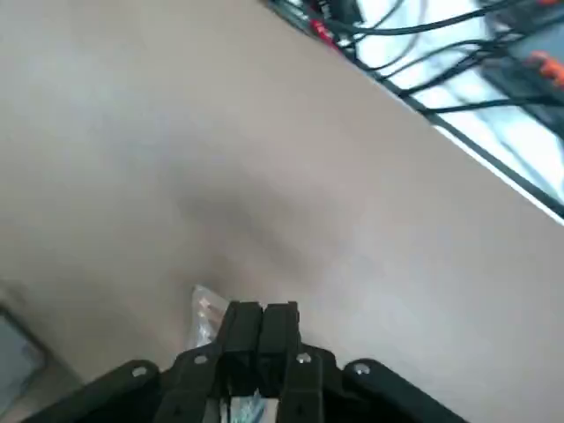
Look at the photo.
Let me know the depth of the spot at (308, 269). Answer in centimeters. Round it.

Approx. 31cm.

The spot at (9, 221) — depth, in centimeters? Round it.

Approx. 32cm.

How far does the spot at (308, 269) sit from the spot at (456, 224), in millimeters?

Approx. 138mm.

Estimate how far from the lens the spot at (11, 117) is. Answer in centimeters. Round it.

Approx. 32cm.

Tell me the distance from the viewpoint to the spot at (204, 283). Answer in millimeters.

Approx. 309mm.

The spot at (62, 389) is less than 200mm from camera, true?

No.

